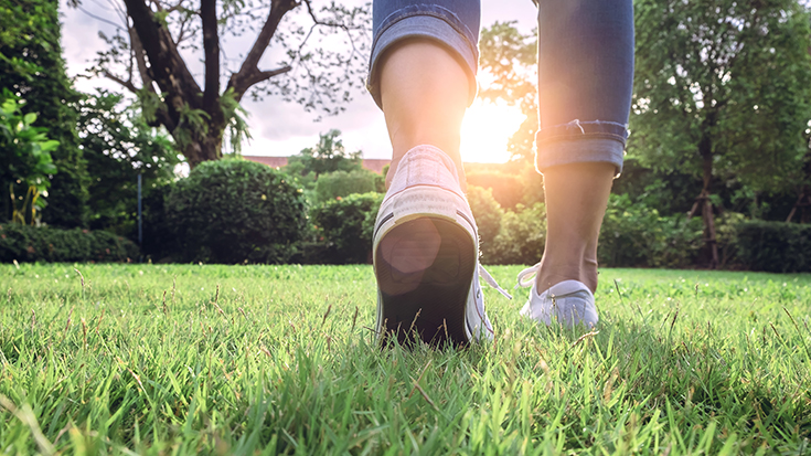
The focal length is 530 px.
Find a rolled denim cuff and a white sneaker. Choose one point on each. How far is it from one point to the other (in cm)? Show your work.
Rolled denim cuff: at (428, 30), depth ≈ 65.7 cm
White sneaker: at (429, 254), depth ≈ 59.4 cm
Offset across the image ≈ 27.3 cm
Depth offset = 65.7 - 59.4 = 6.3 cm
Straight-line distance = √(offset across the image² + depth offset²) = √(27.3² + 6.3²) = 28.0 cm
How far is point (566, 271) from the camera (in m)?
0.789
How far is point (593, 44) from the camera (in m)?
0.769
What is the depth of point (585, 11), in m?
0.774
